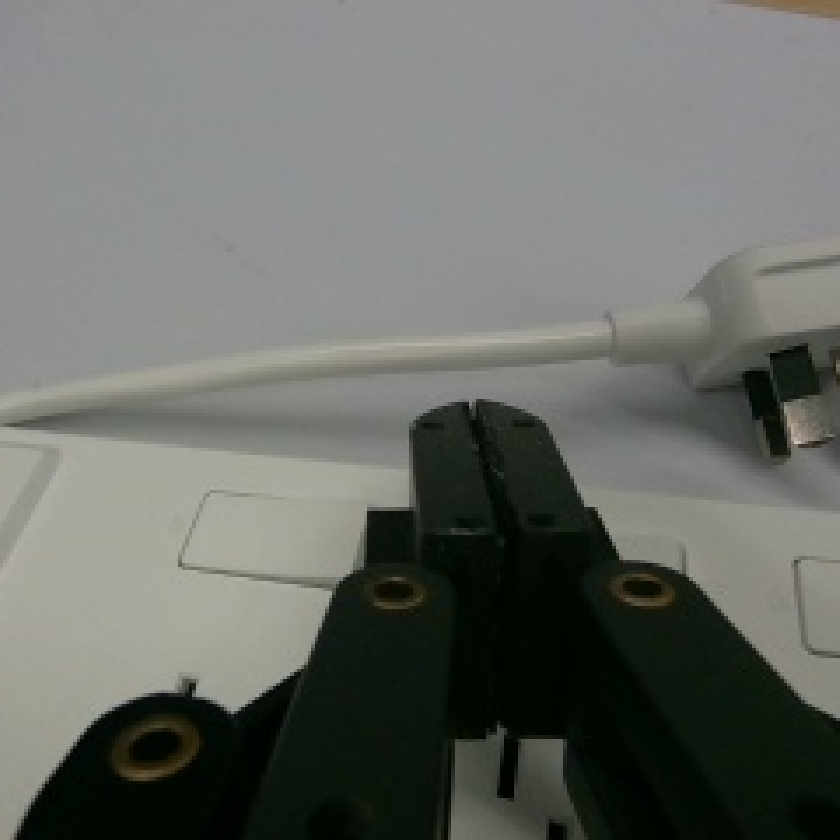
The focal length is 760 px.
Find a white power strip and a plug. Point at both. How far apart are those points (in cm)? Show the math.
White power strip: at (61, 572), depth ≈ 11.5 cm
Plug: at (813, 302), depth ≈ 12.4 cm
Difference in the image plane ≈ 12.7 cm
Depth difference = 12.4 - 11.5 = 0.9 cm
Straight-line distance = √(difference in the image plane² + depth difference²) = √(12.7² + 0.9²) = 12.7 cm
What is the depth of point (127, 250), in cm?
20.5
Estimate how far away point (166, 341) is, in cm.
18.1
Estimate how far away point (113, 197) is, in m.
0.22
